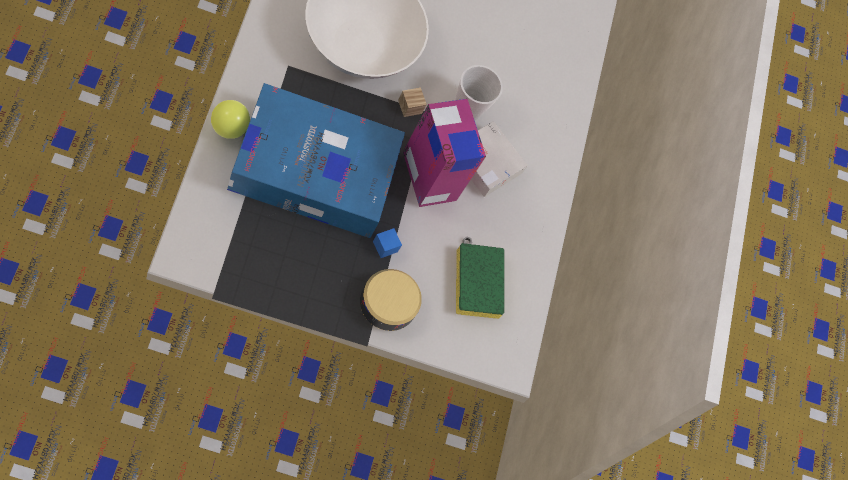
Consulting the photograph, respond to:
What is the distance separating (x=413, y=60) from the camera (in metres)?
1.934

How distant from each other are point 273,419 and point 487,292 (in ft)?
2.712

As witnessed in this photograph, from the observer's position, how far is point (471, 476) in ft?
8.491

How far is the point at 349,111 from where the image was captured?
1.946 meters

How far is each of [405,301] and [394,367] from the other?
2.770 feet

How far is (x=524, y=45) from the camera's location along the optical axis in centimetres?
207.4

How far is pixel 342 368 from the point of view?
2.607 m

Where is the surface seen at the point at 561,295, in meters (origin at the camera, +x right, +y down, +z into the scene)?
(0.279, 0.113, 2.575)

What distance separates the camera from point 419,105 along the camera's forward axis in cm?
194.6

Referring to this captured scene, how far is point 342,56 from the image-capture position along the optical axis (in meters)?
1.975

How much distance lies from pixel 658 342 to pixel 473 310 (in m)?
0.292

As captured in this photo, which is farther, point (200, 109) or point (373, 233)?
point (200, 109)

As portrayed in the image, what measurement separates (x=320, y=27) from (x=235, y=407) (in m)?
0.888

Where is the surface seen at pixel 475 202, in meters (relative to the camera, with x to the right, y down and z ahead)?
(0.079, -0.057, 1.941)

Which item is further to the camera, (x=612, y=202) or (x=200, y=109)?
(x=200, y=109)

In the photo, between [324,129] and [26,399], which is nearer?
[324,129]

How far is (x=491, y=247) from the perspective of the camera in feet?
6.200
